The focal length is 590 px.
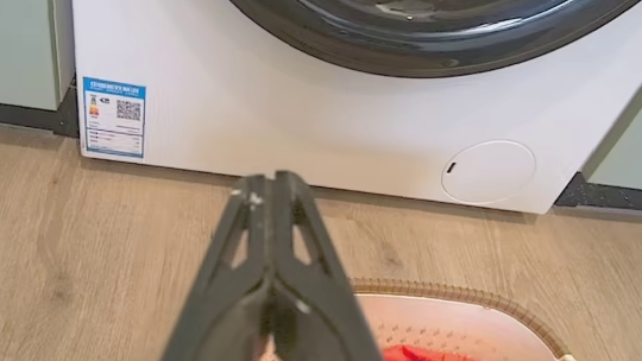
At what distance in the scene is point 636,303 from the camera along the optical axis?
0.770 m

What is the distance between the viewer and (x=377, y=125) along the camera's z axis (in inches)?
26.16

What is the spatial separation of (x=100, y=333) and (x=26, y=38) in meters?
0.307

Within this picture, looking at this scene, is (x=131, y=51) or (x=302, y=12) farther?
(x=131, y=51)

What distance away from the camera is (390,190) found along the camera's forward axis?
75.1 centimetres

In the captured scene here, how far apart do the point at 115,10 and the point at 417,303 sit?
0.386 meters

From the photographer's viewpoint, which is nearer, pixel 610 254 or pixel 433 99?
pixel 433 99

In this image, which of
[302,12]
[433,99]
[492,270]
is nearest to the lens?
[302,12]

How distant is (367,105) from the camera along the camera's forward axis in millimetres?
641

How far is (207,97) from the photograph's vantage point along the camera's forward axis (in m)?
0.625

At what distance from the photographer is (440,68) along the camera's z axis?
0.563 meters

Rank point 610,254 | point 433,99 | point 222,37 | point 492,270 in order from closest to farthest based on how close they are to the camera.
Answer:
point 222,37 → point 433,99 → point 492,270 → point 610,254

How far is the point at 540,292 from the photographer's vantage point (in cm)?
74.2

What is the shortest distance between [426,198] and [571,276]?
0.682ft

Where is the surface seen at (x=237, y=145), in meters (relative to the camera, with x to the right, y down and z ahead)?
(-0.099, -0.041, 0.680)

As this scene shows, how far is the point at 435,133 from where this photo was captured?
0.678 meters

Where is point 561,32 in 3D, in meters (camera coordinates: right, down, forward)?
(0.221, -0.137, 0.538)

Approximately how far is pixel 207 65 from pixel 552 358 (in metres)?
0.410

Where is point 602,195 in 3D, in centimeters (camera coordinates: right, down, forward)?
(37.4, 1.8, 80.4)

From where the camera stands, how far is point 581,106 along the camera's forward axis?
2.172 feet

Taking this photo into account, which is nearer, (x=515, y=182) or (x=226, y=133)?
(x=226, y=133)

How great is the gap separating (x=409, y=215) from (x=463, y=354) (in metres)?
0.260

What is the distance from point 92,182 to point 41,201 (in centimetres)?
6.1
